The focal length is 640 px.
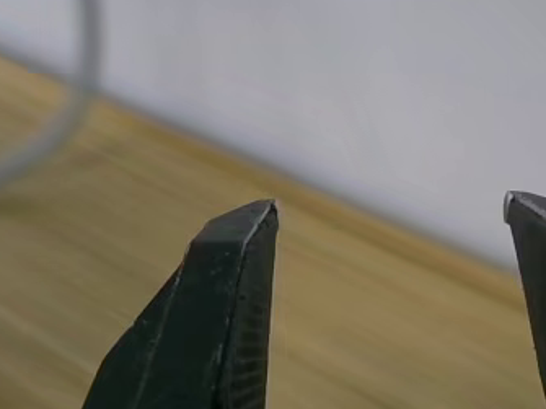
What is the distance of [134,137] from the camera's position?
0.915 ft

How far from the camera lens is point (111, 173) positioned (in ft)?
0.878

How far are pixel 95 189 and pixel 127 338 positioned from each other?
201 mm

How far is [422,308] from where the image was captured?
222mm

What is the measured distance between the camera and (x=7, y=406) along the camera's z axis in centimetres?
21.0

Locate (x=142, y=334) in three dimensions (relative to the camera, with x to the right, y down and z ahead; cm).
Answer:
(-1.3, 1.4, 7.0)

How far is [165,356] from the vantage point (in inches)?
2.63

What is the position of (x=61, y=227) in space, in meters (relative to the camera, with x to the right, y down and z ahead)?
(-0.079, 0.008, 0.250)

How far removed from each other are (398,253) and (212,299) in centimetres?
17.9

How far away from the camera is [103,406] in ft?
0.211

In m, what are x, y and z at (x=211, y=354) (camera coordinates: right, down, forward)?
(-0.006, 0.015, 0.066)

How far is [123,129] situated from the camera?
0.924 feet

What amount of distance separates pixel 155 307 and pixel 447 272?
179mm

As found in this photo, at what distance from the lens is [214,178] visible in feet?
0.866

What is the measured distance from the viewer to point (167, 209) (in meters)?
0.255
